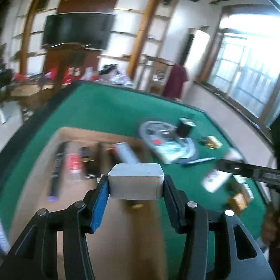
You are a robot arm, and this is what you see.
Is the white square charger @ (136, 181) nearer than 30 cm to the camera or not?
Yes.

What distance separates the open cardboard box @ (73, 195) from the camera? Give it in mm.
The open cardboard box @ (73, 195) sits about 186 mm away.

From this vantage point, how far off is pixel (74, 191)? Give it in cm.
It's roughly 19.2 cm from the lens.

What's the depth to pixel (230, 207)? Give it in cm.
Roughly 25.6 cm.

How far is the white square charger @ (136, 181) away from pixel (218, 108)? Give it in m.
approx 1.733 m

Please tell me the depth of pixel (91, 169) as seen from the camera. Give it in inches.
Approximately 9.0 in.

